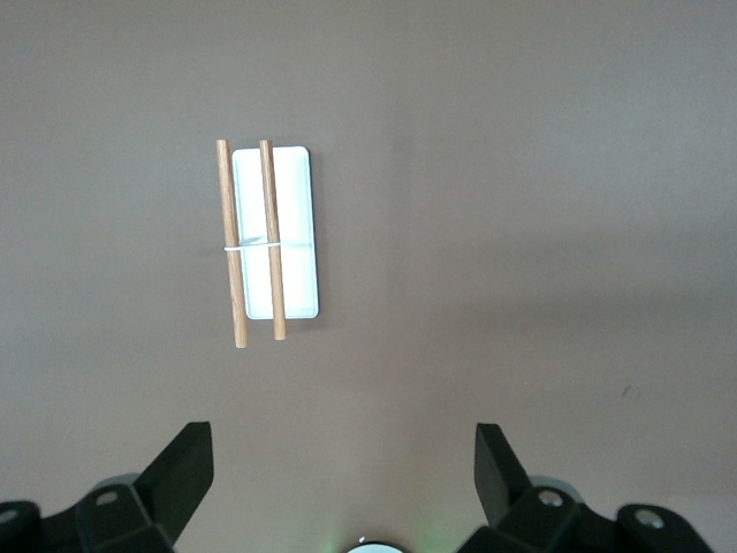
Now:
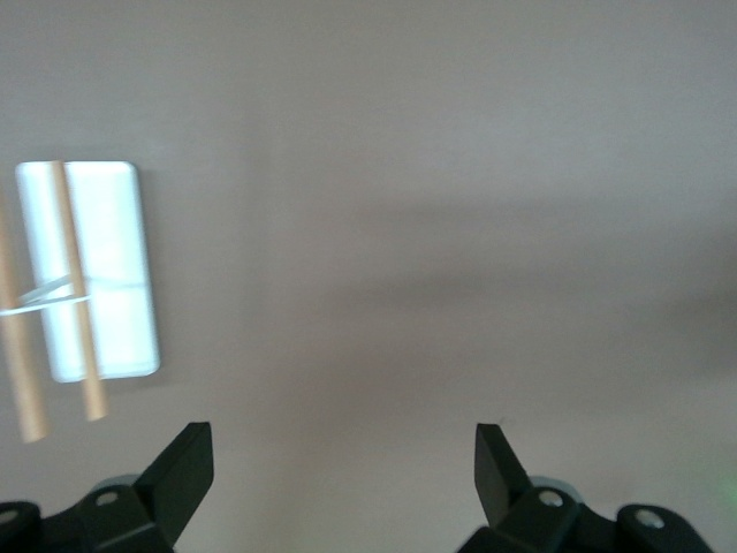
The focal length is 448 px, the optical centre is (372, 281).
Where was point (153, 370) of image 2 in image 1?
[314, 315]
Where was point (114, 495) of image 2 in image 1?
on the gripper
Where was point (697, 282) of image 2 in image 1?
out of view
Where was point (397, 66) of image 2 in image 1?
[526, 53]
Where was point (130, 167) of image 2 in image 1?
[305, 151]
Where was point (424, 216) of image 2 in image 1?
[549, 186]
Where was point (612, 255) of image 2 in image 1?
out of view
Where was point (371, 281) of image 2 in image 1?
[498, 246]
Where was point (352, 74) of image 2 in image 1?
[485, 64]
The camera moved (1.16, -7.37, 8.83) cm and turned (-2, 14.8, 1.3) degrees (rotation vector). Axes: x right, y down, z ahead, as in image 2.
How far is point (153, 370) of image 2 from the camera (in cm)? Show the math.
Same point in image 1: (314, 315)
Lens distortion: small
Without the rotation = (314, 315) rotated by (2, -14.8, -1.3) degrees = (190, 304)
Disparity in y = 304 - 370 = -66 px
Pixels from centre = 304 - 281 = 23 px
Depth = (focal length * move down - pixels from centre * move ahead) / disparity = (448 * (-7.37) - 23 * 8.83) / (-66) = (-3301.76 - 203.09) / (-66) = -3504.85 / (-66) = 53.1 cm
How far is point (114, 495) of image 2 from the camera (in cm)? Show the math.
Same point in image 1: it moves with the camera, so can't triangulate
Estimated depth ~ 10.8 cm
